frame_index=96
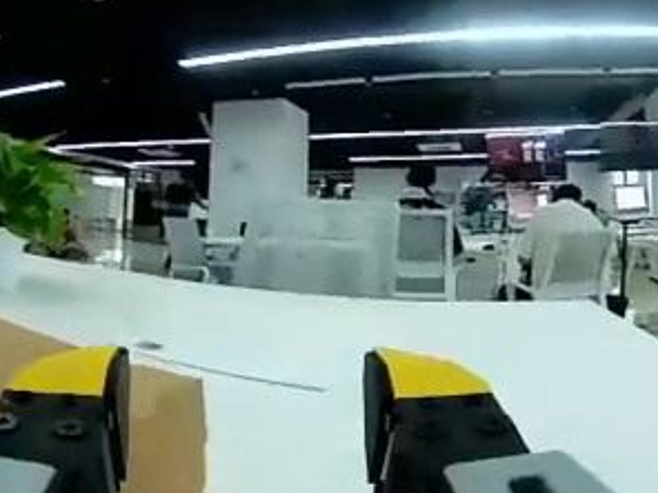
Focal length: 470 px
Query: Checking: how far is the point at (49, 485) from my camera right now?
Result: Roughly 6 centimeters
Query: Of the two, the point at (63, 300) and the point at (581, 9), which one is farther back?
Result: The point at (581, 9)
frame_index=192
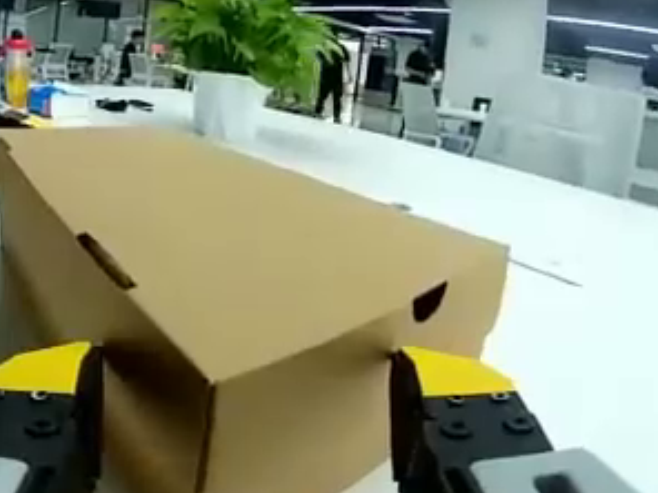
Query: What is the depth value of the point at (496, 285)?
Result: Roughly 19 centimeters
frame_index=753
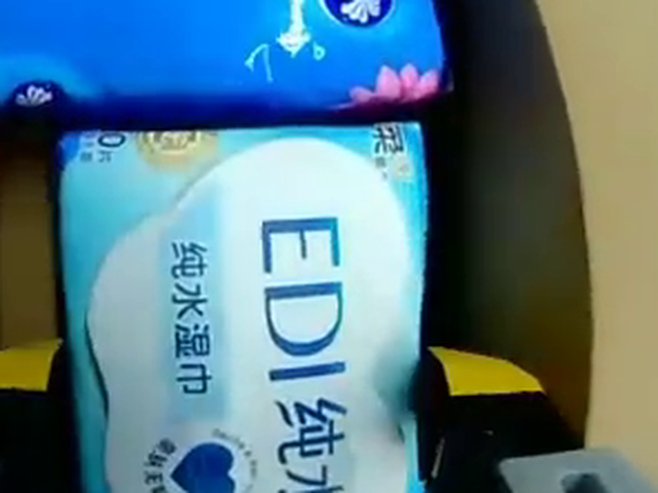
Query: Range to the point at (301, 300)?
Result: Roughly 10 centimeters
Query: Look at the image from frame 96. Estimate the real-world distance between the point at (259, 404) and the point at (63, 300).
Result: Roughly 54 centimeters
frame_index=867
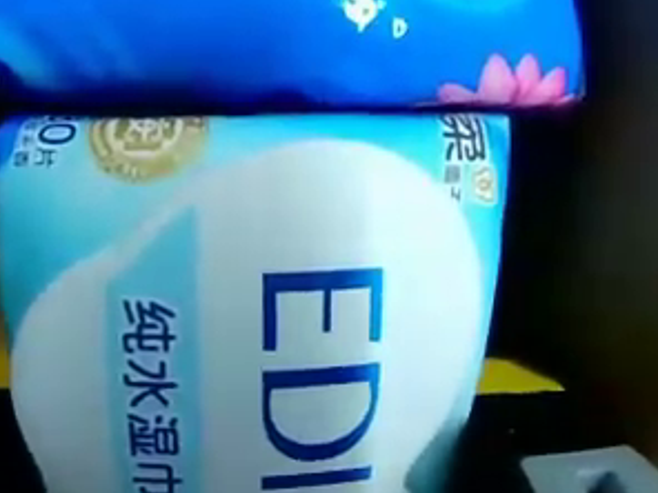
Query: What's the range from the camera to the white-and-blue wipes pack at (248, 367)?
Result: Roughly 7 centimeters
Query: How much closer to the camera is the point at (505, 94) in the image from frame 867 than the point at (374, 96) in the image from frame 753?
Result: 4 centimeters
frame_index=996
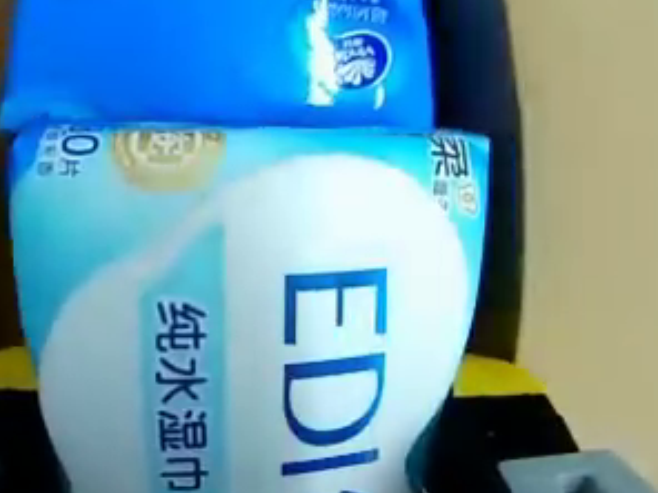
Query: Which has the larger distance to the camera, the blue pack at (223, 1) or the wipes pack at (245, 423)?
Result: The blue pack
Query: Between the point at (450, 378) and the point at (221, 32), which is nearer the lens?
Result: The point at (450, 378)
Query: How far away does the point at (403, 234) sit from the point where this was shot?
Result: Roughly 7 centimeters
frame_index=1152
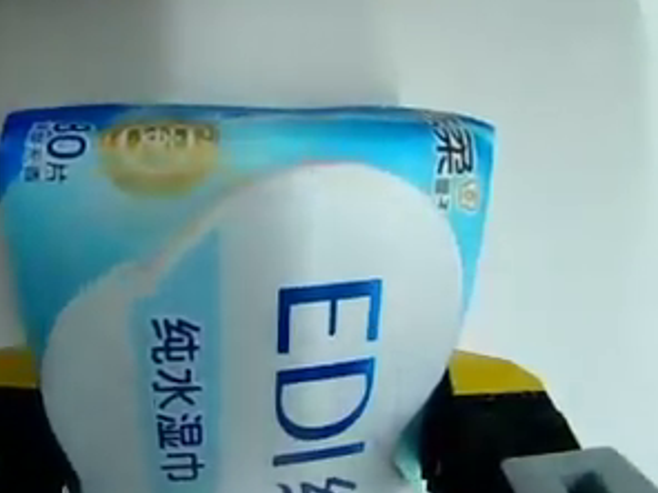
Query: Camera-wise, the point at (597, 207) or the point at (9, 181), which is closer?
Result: The point at (9, 181)
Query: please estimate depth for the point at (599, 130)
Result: Roughly 17 centimeters
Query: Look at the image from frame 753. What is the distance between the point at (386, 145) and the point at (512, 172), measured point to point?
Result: Roughly 3 centimeters
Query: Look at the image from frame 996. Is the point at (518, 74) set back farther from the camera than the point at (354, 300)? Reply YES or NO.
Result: YES
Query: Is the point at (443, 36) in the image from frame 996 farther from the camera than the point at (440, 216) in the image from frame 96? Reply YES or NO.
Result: NO
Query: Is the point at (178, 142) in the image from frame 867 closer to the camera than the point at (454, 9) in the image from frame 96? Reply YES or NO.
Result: YES
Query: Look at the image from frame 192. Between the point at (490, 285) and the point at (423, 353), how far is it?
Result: Roughly 8 centimeters
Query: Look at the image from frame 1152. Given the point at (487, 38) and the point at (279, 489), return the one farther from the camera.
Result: The point at (487, 38)
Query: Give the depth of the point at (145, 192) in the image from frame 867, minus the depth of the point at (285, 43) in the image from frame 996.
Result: -6 centimeters
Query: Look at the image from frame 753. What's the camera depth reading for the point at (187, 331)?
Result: Roughly 9 centimeters
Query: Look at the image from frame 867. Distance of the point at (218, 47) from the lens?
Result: Roughly 6 centimeters
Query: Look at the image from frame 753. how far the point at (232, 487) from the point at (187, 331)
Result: Roughly 4 centimeters
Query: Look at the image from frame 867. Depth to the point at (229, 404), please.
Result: Roughly 7 centimeters
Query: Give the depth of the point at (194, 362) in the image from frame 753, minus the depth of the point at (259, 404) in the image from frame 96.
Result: -35 centimeters
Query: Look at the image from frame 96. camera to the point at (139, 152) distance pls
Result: Roughly 473 centimeters
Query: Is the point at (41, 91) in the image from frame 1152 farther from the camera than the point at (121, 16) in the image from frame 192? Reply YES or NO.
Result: NO
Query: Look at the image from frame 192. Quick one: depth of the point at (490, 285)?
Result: Roughly 19 centimeters
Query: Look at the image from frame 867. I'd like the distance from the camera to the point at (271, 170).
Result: Roughly 6 centimeters
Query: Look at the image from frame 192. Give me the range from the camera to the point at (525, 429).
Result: Roughly 8 centimeters
